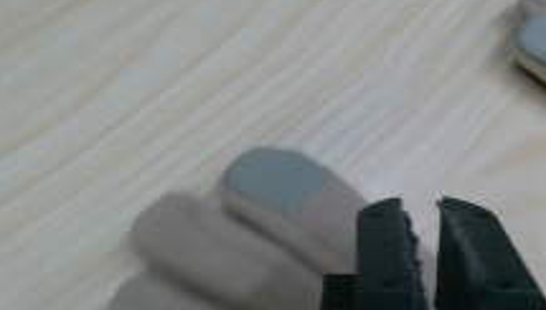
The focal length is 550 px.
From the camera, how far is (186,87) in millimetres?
188

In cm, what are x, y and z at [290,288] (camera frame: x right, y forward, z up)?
(0.4, 12.9, -3.1)

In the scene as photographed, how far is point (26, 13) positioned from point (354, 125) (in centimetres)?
11.9

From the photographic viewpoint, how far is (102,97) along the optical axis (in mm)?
188

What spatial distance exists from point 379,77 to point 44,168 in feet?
0.348

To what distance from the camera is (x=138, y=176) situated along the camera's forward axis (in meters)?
0.171

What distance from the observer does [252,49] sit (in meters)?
0.195

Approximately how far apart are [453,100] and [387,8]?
0.046 m

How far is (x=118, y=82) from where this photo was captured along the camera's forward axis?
0.625 ft

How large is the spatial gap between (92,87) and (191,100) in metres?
0.032

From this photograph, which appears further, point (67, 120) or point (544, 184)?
point (67, 120)

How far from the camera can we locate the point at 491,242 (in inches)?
3.23

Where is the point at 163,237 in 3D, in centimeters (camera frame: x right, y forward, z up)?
(-2.8, 15.1, -2.2)

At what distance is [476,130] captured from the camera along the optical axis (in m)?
0.171

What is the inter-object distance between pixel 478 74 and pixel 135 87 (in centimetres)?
11.3

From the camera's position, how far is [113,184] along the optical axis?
6.69 inches

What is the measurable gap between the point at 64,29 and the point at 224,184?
0.281 ft

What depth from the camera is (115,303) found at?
0.148 m

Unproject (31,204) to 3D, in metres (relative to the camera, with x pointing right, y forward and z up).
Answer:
(-0.066, 0.168, -0.015)

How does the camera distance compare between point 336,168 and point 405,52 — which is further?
point 405,52
